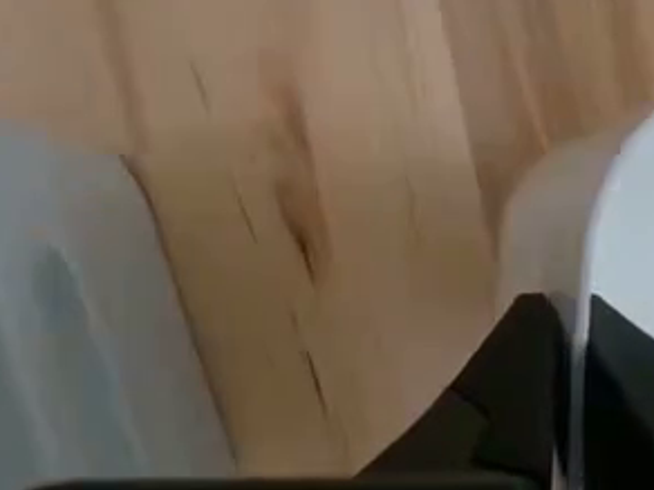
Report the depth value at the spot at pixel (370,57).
21 centimetres.
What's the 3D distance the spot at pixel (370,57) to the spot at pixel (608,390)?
16 centimetres.
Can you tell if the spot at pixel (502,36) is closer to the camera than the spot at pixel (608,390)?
No.
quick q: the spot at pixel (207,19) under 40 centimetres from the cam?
Yes.
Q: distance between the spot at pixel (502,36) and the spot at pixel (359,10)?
4 centimetres.
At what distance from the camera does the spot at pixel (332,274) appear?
22 centimetres.
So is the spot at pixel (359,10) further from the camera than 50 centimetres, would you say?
No.
